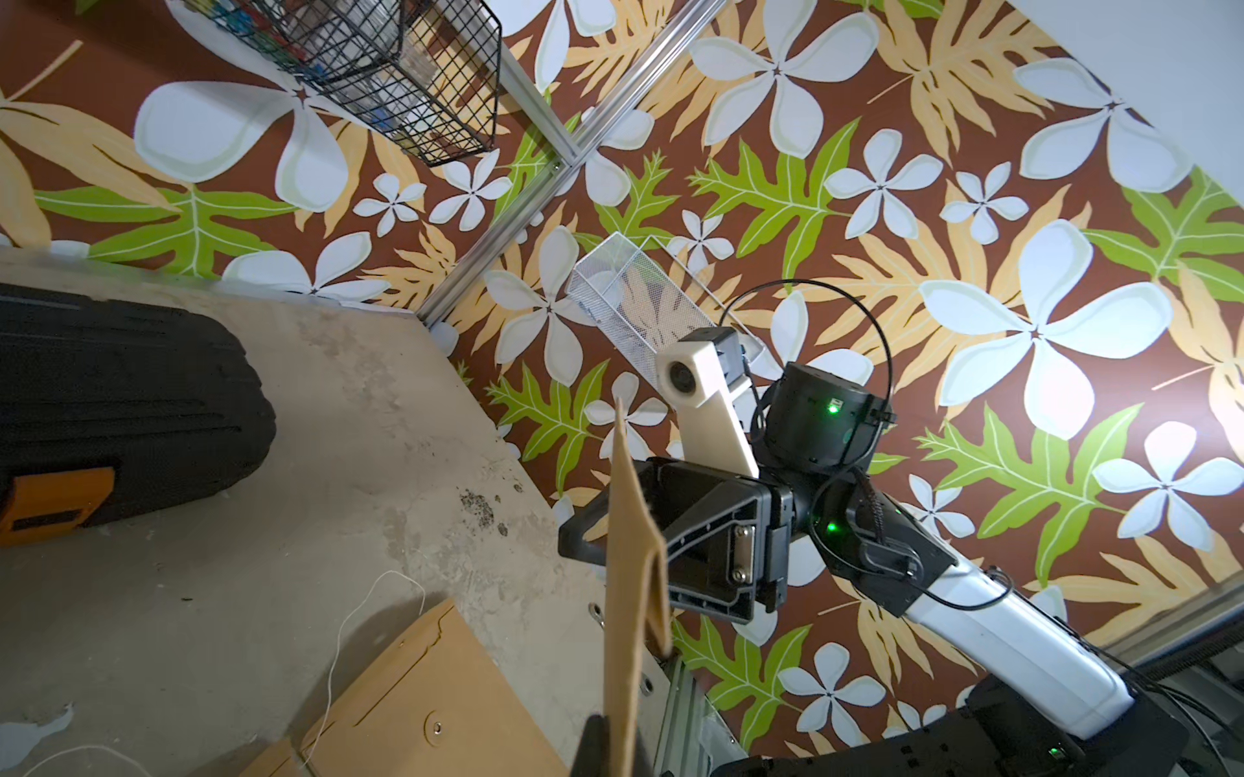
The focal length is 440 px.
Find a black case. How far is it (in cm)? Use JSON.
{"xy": [131, 392], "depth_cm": 27.6}
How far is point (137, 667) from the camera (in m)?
0.251
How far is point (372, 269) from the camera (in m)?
0.650
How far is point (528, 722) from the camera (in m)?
0.428
